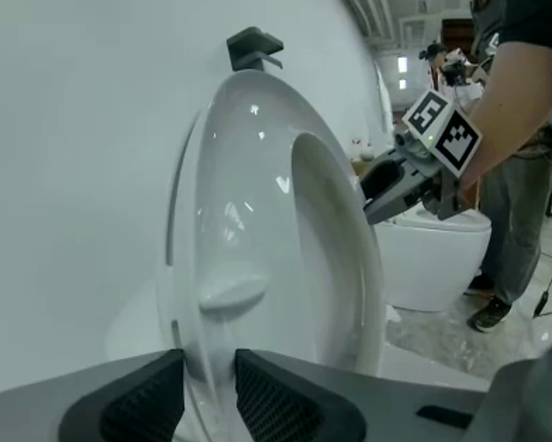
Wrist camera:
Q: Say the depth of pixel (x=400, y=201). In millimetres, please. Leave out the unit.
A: 282
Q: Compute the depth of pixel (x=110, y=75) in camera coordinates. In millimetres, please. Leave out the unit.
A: 284
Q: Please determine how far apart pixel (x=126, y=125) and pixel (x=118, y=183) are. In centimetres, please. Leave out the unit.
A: 11.5
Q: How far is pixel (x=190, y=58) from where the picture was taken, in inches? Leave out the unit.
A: 17.2
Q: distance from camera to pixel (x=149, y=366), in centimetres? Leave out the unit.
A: 6.6
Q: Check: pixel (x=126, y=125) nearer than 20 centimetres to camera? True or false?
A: False
